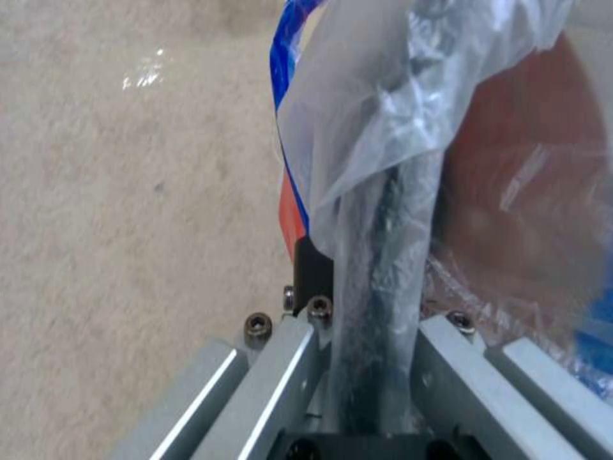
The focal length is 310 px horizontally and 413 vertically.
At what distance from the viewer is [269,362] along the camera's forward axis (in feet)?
0.269

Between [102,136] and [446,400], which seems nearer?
[446,400]

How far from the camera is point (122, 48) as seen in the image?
0.414 meters

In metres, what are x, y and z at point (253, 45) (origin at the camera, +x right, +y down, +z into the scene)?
(-0.076, -0.196, 0.445)

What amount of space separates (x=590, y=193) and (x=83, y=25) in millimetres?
537

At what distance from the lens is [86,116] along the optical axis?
15.91 inches

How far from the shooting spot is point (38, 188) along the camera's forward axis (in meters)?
0.393

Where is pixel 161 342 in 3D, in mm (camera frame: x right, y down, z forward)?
(-194, 115, 415)

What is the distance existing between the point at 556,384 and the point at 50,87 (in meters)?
0.532

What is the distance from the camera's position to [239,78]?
0.441m

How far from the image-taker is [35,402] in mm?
389

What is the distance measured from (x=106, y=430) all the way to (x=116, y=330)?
0.318ft

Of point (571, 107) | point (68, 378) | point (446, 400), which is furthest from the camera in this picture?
point (68, 378)

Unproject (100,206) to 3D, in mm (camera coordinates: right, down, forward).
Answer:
(-269, -22, 405)

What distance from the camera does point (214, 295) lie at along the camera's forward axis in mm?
428

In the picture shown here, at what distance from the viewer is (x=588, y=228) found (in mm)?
162

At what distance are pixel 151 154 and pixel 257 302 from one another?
20.8 centimetres

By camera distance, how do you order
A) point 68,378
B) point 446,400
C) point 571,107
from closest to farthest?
1. point 446,400
2. point 571,107
3. point 68,378

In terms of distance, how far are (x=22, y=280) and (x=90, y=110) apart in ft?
0.599

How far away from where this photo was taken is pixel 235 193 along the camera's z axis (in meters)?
0.436

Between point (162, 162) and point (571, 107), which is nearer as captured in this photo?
point (571, 107)

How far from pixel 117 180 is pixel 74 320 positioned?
14.6 centimetres

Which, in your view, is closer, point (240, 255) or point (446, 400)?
point (446, 400)
